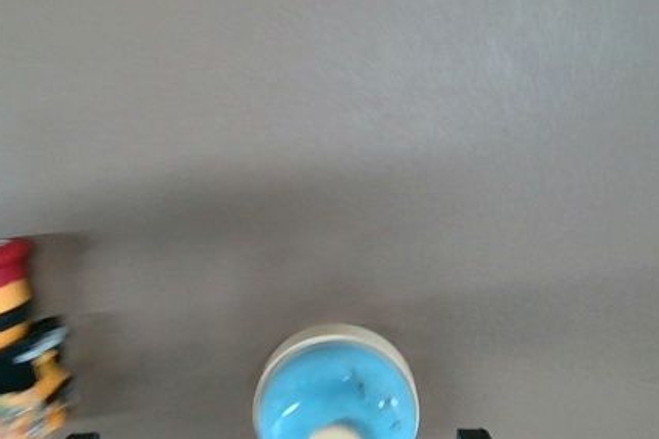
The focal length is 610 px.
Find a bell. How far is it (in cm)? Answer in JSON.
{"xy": [337, 410], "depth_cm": 20.6}
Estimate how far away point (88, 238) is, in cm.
23.9
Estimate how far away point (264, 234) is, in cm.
23.5
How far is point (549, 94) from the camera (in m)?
0.221
